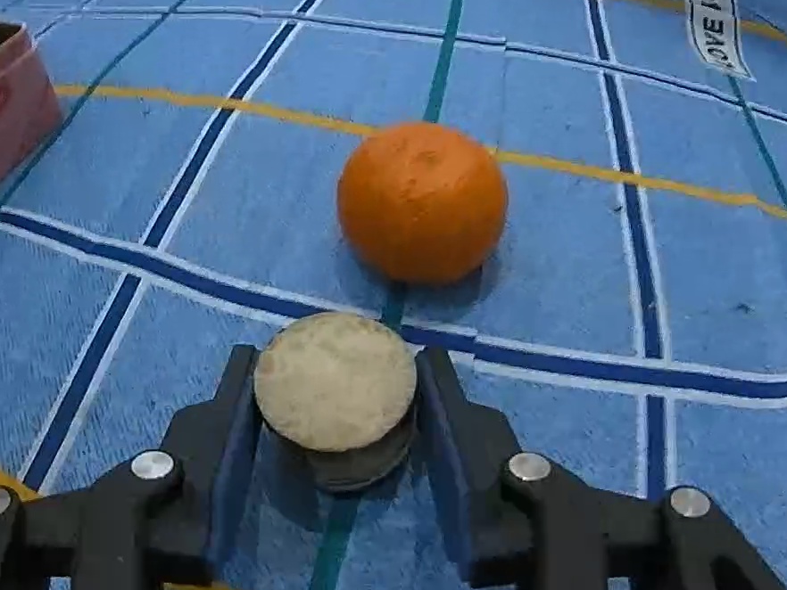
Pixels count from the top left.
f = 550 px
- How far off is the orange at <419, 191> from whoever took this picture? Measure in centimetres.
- Its depth is about 13.8 centimetres.
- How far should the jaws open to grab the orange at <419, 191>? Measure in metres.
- Roughly 0.045 metres.
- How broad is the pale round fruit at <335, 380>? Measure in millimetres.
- Best guess: 32 millimetres.
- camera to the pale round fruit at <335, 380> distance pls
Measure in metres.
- Maybe 0.104 metres.
